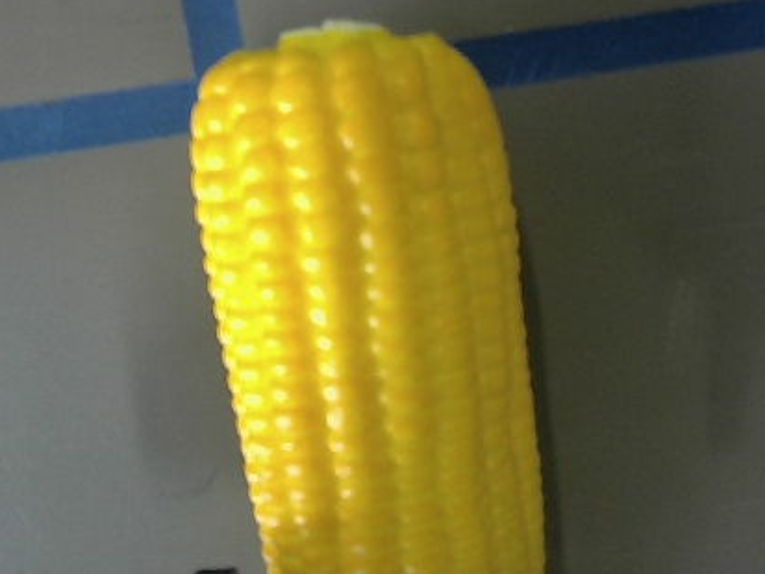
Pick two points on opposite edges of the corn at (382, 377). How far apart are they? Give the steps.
Actual size: about 4.6 cm
Endpoints: (234, 397), (524, 358)
Size in the image = sqrt((524 - 234)^2 + (397 - 358)^2) = 293 px
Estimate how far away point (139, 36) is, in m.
0.158
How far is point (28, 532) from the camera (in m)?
0.172
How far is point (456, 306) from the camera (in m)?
0.125
